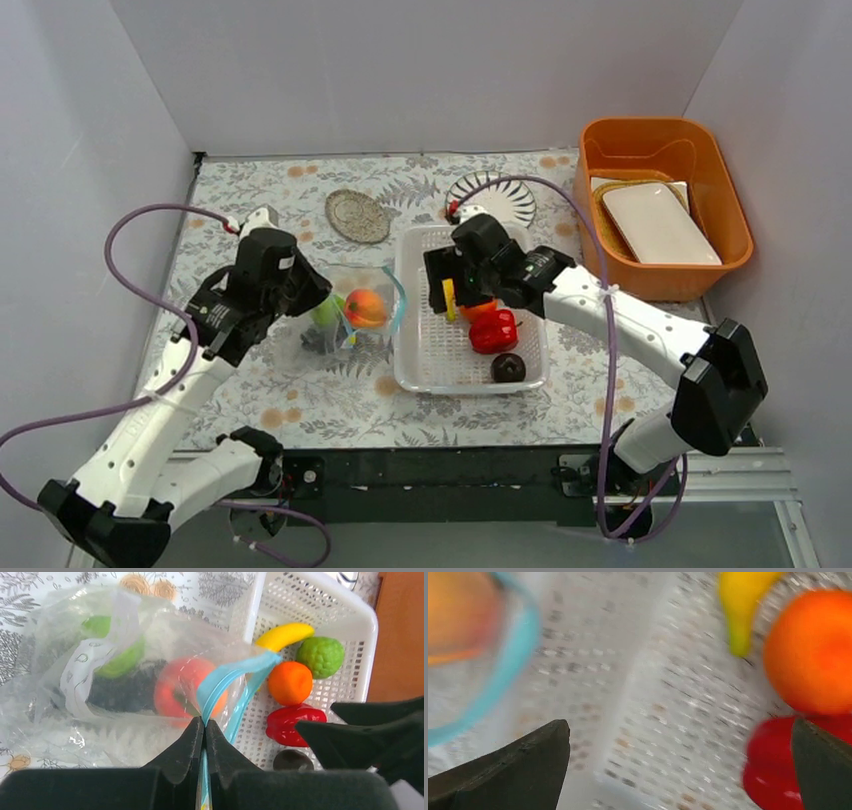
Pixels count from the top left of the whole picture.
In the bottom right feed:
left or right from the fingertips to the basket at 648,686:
left
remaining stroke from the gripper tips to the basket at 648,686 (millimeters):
104
